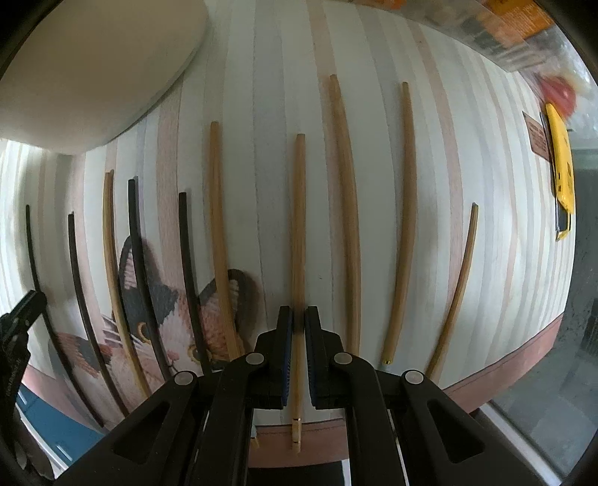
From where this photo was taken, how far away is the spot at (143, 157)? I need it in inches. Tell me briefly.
The estimated depth of the spot at (143, 157) from the camera is 4.3in.
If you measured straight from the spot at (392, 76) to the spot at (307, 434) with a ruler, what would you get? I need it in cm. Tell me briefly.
The distance of the spot at (392, 76) from the spot at (307, 434) is about 26.6cm.
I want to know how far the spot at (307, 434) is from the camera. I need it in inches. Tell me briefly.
The spot at (307, 434) has a depth from the camera of 5.4in.
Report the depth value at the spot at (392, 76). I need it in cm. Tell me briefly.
The spot at (392, 76) lies at roughly 11.1cm from the camera.
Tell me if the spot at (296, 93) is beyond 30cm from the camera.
No.
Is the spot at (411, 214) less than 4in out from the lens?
No.
